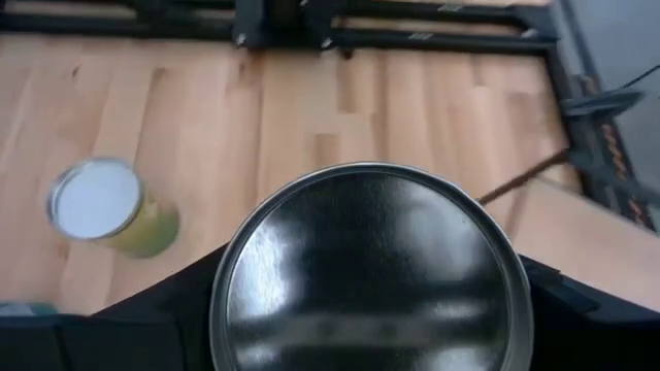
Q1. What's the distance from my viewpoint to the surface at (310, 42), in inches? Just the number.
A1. 16.8

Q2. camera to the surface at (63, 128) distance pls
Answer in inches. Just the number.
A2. 14.9

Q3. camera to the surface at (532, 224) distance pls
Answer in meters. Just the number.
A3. 0.227

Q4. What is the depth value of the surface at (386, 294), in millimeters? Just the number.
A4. 76

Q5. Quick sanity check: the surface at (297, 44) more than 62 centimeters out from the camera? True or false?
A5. false

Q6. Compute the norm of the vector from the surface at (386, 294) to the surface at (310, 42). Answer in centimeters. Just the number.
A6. 41.0

